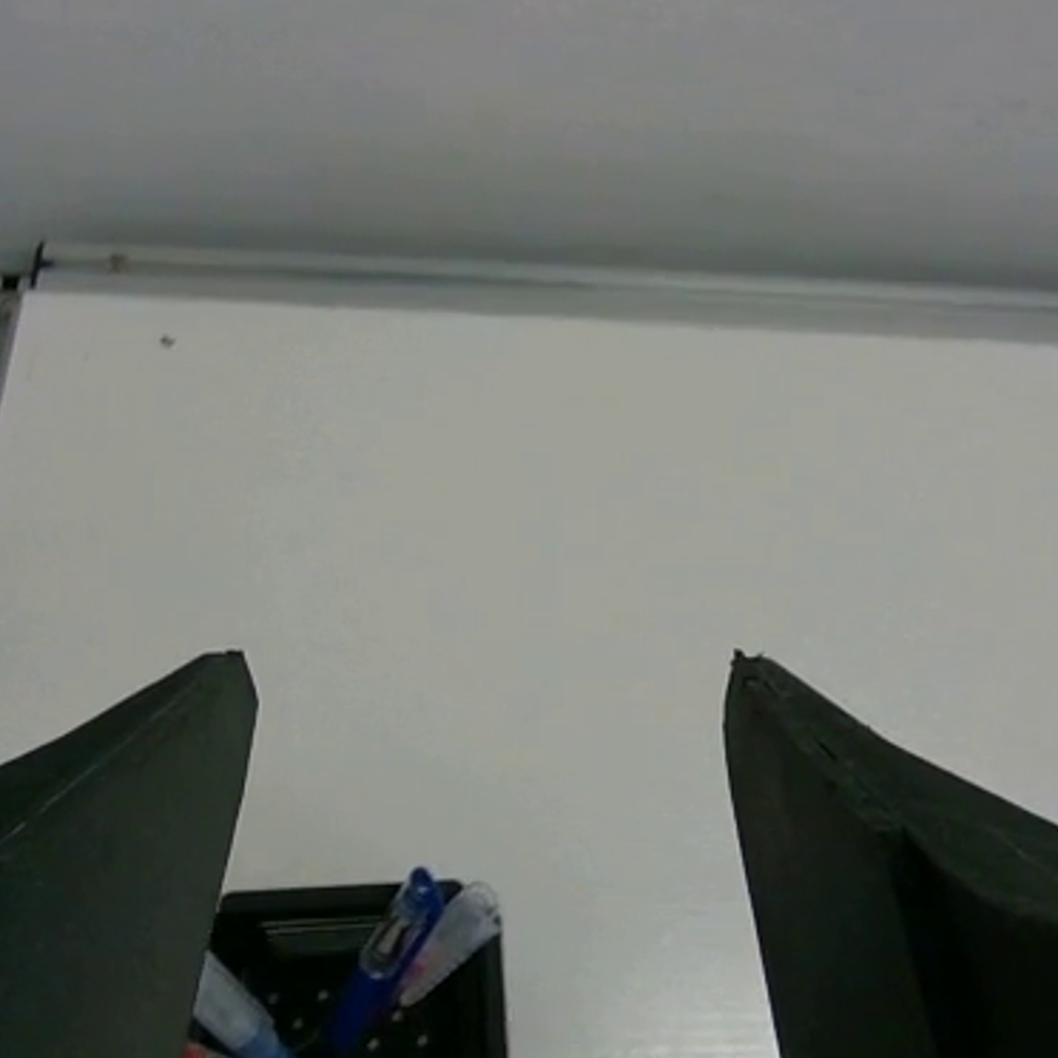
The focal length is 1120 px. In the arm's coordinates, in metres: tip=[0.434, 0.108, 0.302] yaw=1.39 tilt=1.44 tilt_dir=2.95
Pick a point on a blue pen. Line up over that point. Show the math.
Blue pen: at (393, 942)
Going straight down, the gripper lands at: (436, 979)
Gap right in the picture ≈ -0.012 m
Gap up in the picture ≈ 0.008 m
Picture right, in the arm's axes = (cos(yaw), sin(yaw)) = (cos(1.39), sin(1.39)) = (0.180, 0.984)
Picture up, in the arm's axes = (-sin(yaw), cos(yaw)) = (-0.984, 0.180)
Move = gap right × picture right + gap up × picture up = -0.012 × (0.180, 0.984) + 0.008 × (-0.984, 0.180) = (-0.010, -0.010) m
Goal = tip + move = (0.434, 0.108) + (-0.010, -0.010) = (0.424, 0.098) m
Length of the move = √((-0.010)² + (-0.010)²) = 0.014 m
Lined up to begin with (within 0.02 m)? 0.014 < 0.02, so yes
